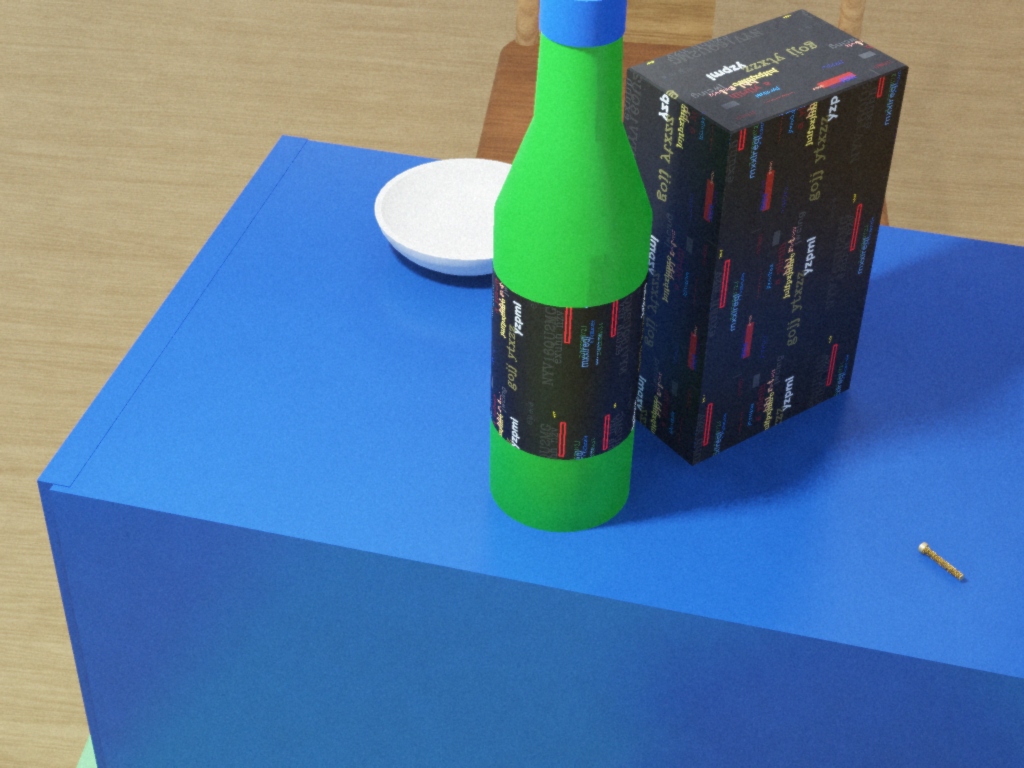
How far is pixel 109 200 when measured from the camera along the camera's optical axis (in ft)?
8.477

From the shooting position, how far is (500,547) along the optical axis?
2.260 ft

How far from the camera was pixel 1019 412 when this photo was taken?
0.764m

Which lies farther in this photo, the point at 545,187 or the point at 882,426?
the point at 882,426

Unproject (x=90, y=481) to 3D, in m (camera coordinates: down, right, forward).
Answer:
(0.041, -0.179, 0.715)

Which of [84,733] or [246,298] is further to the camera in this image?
[84,733]

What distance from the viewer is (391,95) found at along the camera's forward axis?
2.858 m

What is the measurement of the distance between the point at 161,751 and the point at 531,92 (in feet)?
4.109

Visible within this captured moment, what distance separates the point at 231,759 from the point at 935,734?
0.329 meters

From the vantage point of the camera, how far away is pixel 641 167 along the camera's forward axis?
26.81 inches

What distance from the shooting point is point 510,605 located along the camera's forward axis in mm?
684

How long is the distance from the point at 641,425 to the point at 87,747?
0.426 m

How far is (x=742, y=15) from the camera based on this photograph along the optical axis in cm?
312.0

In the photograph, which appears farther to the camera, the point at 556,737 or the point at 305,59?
the point at 305,59

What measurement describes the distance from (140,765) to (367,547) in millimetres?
214

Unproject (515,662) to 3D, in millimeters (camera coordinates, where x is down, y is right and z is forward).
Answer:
(117, 1, 704)

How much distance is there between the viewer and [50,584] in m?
1.943
